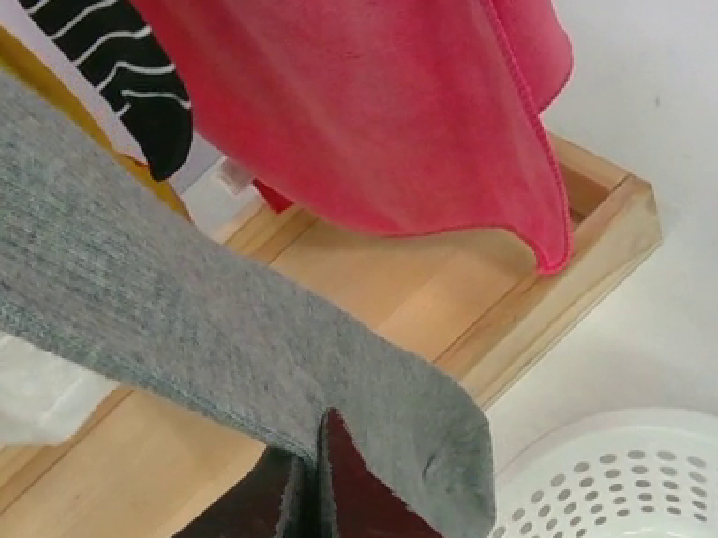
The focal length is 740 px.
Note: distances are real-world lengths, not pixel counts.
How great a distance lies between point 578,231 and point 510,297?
0.172 feet

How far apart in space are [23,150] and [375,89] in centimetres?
28.4

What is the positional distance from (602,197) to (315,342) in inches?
12.10

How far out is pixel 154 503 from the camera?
1.604ft

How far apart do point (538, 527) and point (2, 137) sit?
0.962 ft

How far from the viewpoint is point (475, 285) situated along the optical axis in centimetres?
48.2

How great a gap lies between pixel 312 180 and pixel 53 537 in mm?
318

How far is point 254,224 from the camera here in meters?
0.551

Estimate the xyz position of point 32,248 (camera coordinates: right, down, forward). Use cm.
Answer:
(-4.9, -0.3, 10.8)

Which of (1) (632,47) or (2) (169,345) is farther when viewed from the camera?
(1) (632,47)

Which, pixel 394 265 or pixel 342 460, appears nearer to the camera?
pixel 342 460

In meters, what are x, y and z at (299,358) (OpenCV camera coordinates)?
(-0.013, 0.019, 0.157)

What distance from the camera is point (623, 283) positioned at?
0.443 meters

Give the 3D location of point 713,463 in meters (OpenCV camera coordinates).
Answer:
(0.143, 0.079, 0.297)

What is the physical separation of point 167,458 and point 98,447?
0.072 metres

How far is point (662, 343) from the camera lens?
411 millimetres

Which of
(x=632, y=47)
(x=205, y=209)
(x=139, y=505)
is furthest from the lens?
(x=205, y=209)

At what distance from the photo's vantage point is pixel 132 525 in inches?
19.12

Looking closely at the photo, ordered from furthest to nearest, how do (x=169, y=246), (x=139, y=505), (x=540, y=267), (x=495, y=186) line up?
(x=139, y=505) > (x=495, y=186) > (x=540, y=267) > (x=169, y=246)

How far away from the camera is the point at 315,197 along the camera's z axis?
1.639 feet

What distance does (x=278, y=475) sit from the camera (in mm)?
108

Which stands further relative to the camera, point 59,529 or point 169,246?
point 59,529

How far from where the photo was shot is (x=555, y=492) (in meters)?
0.326
